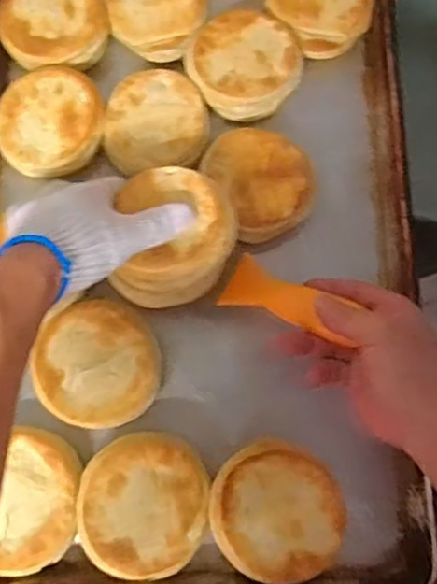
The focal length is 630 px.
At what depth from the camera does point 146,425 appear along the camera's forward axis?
0.57 metres

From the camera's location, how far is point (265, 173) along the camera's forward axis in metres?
0.57

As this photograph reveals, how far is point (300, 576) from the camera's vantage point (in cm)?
53.4

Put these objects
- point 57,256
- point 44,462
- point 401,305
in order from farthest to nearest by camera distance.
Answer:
1. point 44,462
2. point 401,305
3. point 57,256

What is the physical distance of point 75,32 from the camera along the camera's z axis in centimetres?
58.9

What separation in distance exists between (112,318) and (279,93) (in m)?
0.27

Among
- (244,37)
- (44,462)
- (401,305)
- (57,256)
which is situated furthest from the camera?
(244,37)

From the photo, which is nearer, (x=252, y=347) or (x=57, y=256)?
(x=57, y=256)

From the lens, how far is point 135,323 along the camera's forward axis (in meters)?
0.56

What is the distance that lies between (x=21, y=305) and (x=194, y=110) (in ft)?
0.94

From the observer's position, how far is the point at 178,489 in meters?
0.54

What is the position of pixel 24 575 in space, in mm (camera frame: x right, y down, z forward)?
(-156, 223, 525)

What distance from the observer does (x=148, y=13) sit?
608 millimetres

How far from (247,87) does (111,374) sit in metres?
0.29

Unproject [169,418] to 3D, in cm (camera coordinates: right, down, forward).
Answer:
(-4.5, 11.0, 57.8)

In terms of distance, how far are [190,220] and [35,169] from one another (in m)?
0.18

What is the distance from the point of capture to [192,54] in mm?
591

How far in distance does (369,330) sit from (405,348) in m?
0.03

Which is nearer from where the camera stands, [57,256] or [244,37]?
[57,256]

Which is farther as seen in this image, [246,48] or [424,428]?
[246,48]

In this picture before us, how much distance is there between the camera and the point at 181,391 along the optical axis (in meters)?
0.58

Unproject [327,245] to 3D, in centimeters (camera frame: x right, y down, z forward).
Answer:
(12.1, -5.5, 71.7)
